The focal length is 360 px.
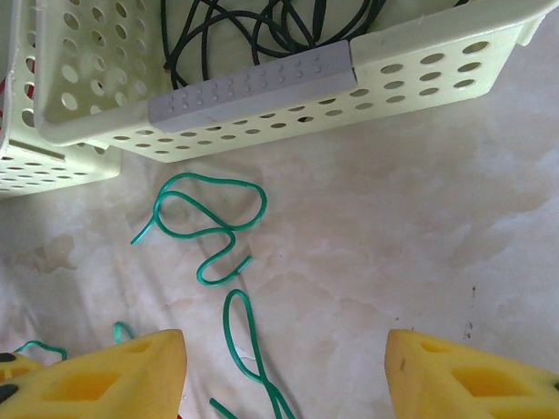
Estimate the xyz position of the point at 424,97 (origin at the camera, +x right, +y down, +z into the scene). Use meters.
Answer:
(0.068, -0.052, 0.166)

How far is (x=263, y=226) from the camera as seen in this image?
0.20 meters

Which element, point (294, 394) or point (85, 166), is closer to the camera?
point (294, 394)

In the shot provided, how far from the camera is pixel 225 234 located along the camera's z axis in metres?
0.21

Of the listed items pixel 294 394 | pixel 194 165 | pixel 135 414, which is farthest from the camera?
pixel 194 165

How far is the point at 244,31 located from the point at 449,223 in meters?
0.16

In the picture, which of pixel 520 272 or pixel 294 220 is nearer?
pixel 520 272

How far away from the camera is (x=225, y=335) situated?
0.662ft

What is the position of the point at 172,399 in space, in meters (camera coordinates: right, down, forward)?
(-0.025, 0.045, 0.083)

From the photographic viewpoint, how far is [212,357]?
0.668ft

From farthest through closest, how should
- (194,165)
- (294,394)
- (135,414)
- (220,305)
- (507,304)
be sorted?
(194,165)
(220,305)
(294,394)
(507,304)
(135,414)

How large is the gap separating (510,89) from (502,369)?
0.494ft

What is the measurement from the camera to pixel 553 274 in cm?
15.2

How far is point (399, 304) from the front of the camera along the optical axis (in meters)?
0.17

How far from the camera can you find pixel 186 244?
22.1cm

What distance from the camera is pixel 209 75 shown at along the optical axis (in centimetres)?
23.0

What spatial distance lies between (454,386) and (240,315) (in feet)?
0.50

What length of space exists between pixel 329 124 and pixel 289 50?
5.2cm

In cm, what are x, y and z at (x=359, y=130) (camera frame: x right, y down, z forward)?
(4.3, -4.3, 19.3)

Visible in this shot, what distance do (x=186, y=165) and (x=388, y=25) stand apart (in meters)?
0.14

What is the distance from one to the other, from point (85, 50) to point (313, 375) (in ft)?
0.68

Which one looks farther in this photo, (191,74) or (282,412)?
(191,74)

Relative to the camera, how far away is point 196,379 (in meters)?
0.20
